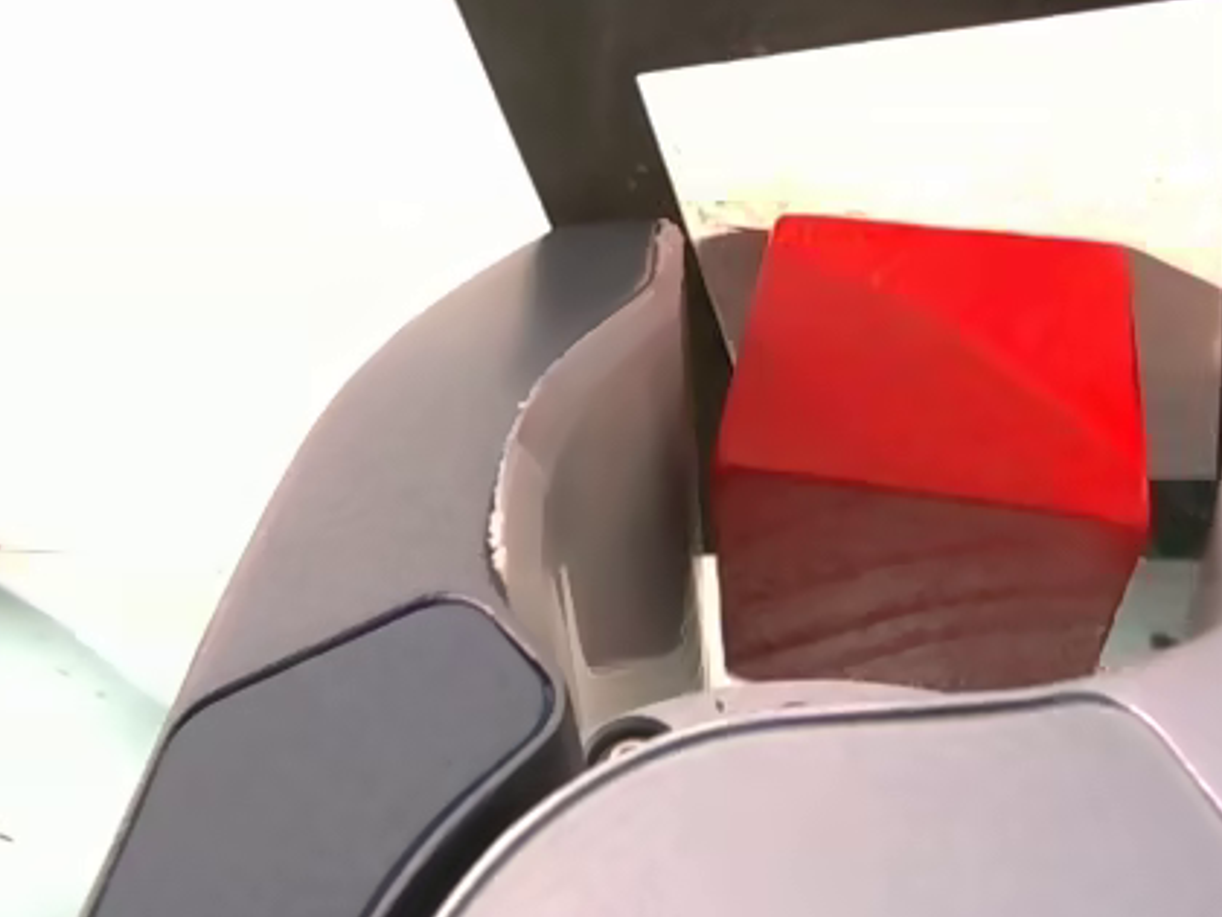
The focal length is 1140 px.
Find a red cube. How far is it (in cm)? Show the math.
Pixel: (929, 464)
Opposite edges: (721, 443), (1145, 469)
Size in the image = sqrt((1145 - 721)**2 + (469 - 443)**2) = 425 px
Real size ~ 4.0 cm
Distance from the camera = focal length * real size / size in the image = 1140 * 4.0 / 425 = 10.7 cm
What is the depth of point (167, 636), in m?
0.258
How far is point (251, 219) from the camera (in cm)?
15.8
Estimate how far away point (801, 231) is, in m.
0.133
